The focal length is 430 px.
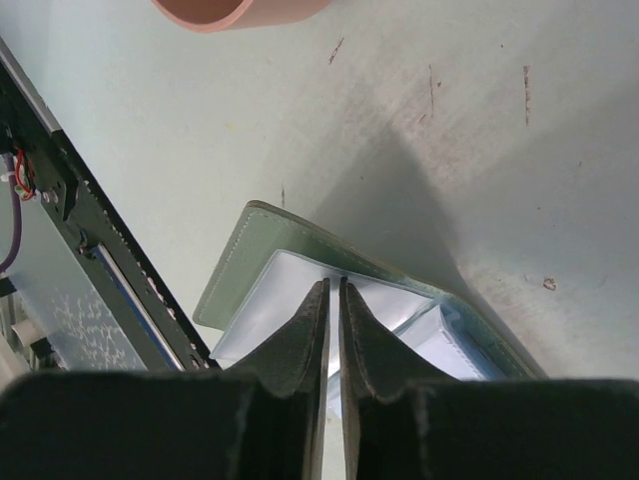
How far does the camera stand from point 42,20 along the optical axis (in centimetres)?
29.2

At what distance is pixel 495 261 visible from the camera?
0.14 meters

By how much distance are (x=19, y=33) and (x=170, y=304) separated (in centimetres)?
23.0

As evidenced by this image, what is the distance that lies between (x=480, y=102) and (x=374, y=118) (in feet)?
0.13

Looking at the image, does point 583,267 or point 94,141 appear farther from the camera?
point 94,141

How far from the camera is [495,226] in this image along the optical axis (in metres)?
0.14

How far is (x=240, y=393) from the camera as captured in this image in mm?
33

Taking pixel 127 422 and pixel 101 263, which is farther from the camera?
pixel 101 263

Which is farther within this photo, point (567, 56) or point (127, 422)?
point (567, 56)

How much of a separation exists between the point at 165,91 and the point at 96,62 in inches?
2.83

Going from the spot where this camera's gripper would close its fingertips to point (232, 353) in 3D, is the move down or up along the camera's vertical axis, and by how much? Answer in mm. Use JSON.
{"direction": "down", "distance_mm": 34}

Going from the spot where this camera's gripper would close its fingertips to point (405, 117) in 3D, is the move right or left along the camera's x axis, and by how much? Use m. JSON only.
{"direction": "right", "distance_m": 0.024}

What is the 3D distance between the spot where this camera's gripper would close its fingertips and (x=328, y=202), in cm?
4.4

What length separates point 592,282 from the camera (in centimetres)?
12.1

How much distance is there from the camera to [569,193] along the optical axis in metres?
0.12

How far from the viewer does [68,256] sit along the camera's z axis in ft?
1.49

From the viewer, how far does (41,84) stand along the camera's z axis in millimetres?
337

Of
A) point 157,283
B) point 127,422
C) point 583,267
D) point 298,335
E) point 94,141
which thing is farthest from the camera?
point 157,283

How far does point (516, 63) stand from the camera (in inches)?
4.45

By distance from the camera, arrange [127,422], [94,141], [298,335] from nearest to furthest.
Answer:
[127,422] < [298,335] < [94,141]

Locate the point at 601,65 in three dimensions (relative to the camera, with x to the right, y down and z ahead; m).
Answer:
(0.068, -0.042, 0.100)

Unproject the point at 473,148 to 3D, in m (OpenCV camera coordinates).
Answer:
(0.047, -0.028, 0.130)

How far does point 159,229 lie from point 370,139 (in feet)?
0.64

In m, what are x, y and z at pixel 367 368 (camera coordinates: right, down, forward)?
(0.009, 0.023, 0.076)

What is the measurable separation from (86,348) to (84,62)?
0.41 meters

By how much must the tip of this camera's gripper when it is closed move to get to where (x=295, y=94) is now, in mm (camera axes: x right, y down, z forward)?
(-14, -74, 20)

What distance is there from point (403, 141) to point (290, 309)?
3.01 inches
